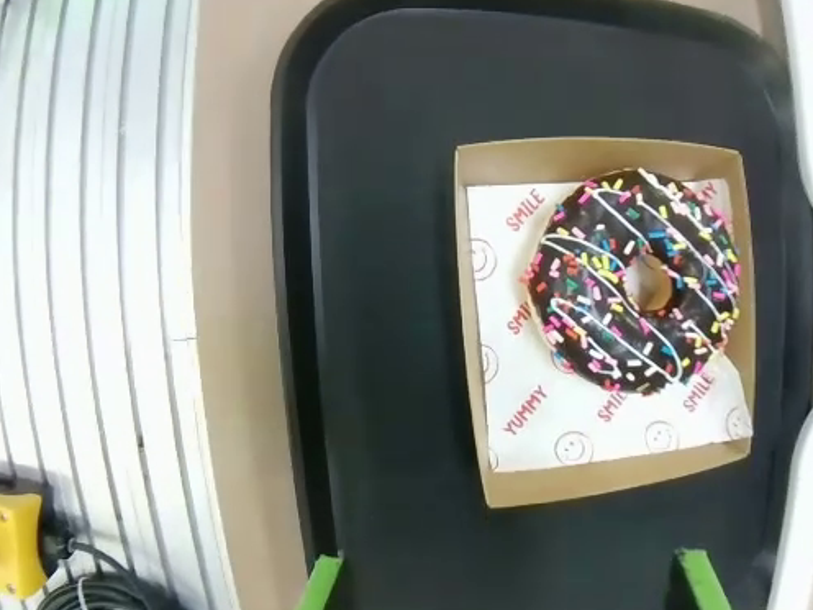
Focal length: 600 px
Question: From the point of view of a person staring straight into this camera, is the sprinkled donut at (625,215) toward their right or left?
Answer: left

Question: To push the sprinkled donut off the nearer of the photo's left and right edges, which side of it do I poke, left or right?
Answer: left

